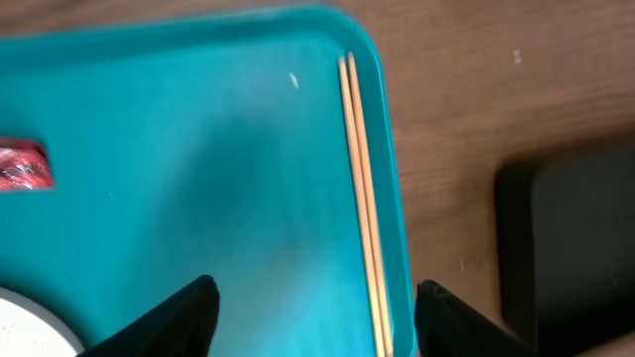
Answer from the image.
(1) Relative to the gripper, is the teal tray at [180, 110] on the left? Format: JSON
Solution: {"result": true}
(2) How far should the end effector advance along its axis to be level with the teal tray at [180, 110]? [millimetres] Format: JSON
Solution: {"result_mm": 131}
